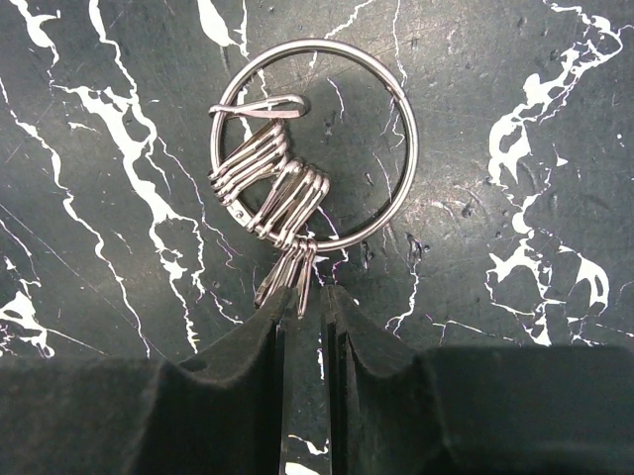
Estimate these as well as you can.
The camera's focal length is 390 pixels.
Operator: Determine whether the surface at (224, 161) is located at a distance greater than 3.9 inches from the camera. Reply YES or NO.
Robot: YES
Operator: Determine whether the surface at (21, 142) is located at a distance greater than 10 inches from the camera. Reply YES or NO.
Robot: NO
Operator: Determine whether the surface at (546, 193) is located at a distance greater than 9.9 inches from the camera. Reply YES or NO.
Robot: NO
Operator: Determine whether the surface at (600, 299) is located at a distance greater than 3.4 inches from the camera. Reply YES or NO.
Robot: YES
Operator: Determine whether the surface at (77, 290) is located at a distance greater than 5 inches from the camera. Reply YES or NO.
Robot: YES
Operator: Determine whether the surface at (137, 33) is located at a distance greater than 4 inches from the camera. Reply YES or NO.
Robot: YES
